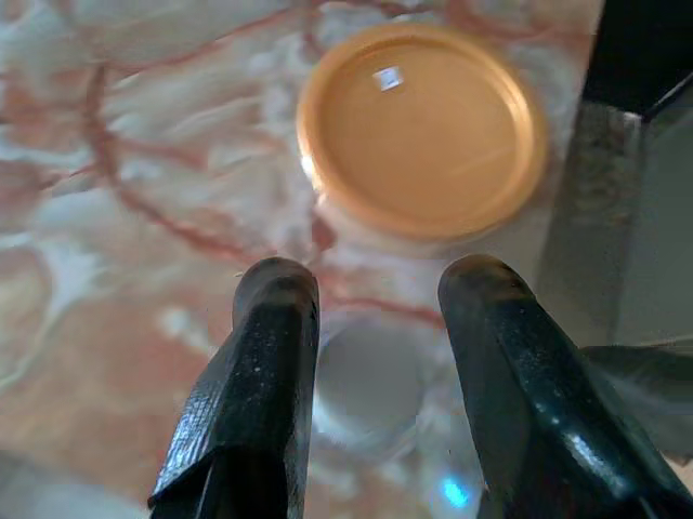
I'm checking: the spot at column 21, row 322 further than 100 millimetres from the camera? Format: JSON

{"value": true}

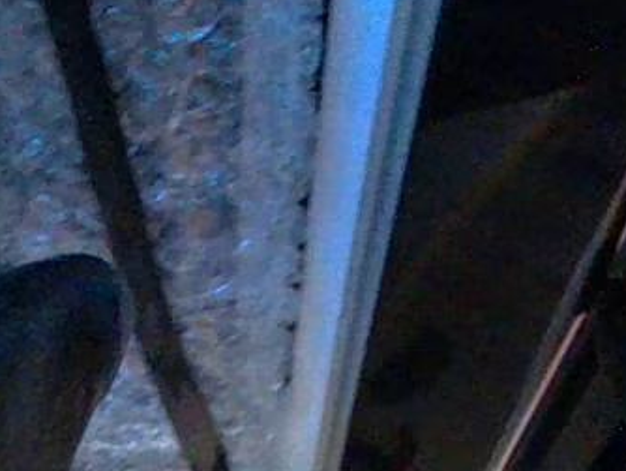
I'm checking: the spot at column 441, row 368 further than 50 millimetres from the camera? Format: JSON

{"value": true}

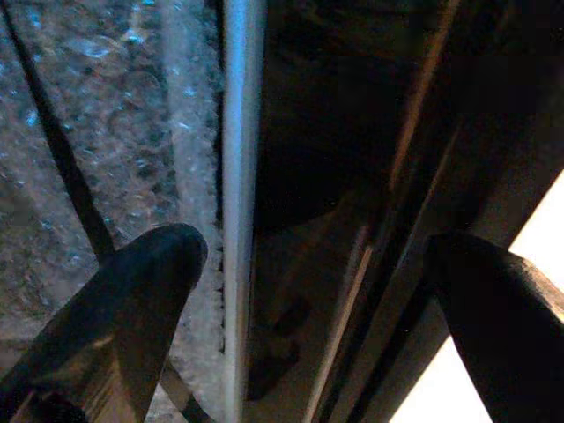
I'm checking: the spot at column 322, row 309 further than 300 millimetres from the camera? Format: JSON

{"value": false}

